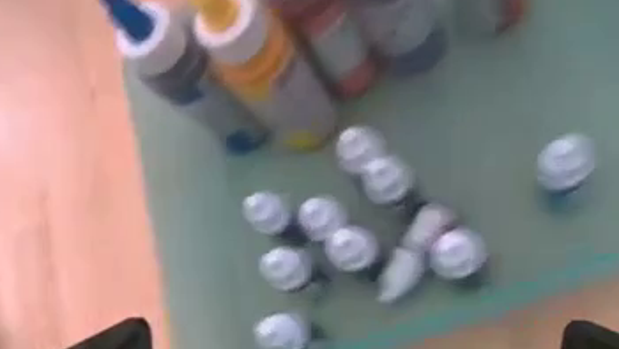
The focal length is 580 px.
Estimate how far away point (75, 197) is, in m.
0.363
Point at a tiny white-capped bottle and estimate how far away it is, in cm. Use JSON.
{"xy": [320, 217], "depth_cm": 24.7}
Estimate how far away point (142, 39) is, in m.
0.237
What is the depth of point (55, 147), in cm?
38.0
